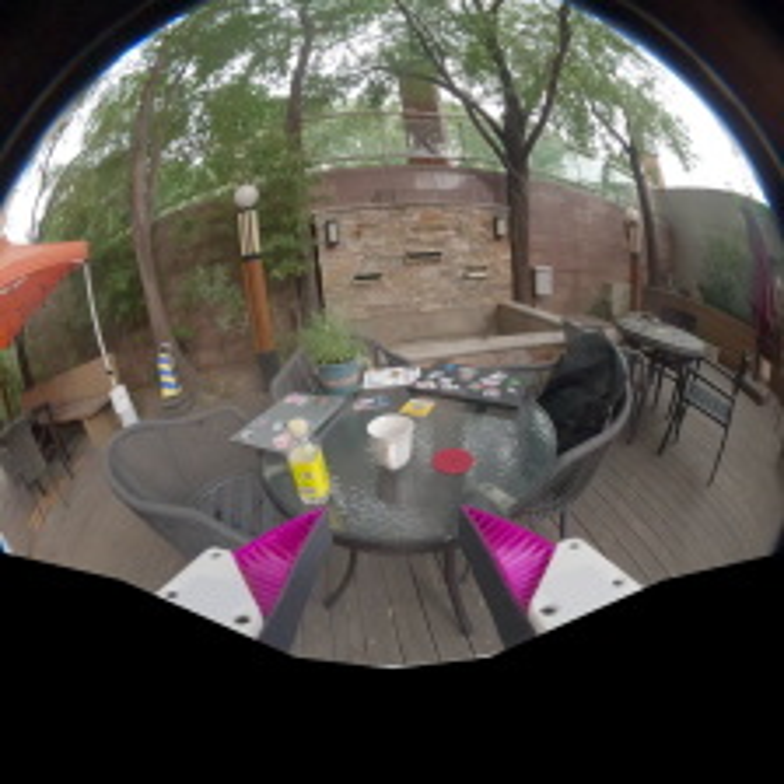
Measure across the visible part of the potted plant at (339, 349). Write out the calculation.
Actual size ~ 15.9 cm
Edge pixels: (315, 363), (358, 340)
Size in the image = sqrt((358 - 315)**2 + (363 - 340)**2) = 49 px
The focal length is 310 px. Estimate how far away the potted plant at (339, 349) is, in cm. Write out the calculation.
Depth = focal length * actual size / size in the image = 310 * 15.9 / 49 = 100.6 cm
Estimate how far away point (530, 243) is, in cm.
352.4
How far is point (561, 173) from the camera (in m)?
3.121
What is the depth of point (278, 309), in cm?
303.8
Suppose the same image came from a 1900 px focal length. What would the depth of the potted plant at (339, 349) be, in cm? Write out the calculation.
Depth = focal length * actual size / size in the image = 1900 * 15.9 / 49 = 616.5 cm
